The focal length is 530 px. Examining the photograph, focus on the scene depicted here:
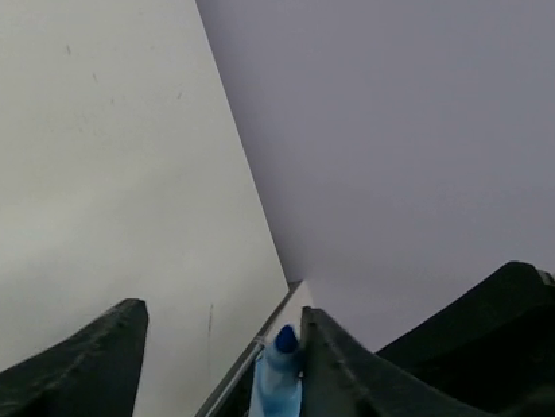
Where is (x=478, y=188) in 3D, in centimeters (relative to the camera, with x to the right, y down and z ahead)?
(27.4, -2.6, 74.7)

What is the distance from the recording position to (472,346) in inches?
7.61

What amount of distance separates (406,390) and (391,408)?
0.012m

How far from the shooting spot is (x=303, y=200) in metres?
0.839

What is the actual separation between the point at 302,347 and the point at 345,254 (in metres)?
0.721

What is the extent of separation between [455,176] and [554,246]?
16.1cm

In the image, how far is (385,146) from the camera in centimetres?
77.1

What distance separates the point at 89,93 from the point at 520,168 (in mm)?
545

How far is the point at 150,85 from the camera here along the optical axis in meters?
0.616

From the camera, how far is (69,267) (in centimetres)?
44.8

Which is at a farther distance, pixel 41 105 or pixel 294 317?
pixel 294 317

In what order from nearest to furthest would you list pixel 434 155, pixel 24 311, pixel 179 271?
1. pixel 24 311
2. pixel 179 271
3. pixel 434 155

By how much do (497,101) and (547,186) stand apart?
0.129 m

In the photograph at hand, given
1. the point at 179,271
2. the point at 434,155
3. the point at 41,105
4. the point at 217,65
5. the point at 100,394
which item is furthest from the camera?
the point at 217,65

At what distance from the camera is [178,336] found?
1.857 ft

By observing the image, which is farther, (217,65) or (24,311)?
(217,65)

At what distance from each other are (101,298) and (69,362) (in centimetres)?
40.6

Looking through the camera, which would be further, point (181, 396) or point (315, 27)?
point (315, 27)

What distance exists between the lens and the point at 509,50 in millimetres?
685

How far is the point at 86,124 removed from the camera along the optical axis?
1.663 ft

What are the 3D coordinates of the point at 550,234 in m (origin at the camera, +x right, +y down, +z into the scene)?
(0.366, 0.036, 0.732)

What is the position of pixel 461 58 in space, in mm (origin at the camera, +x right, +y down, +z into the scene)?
(233, -188, 706)

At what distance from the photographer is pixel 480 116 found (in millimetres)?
719
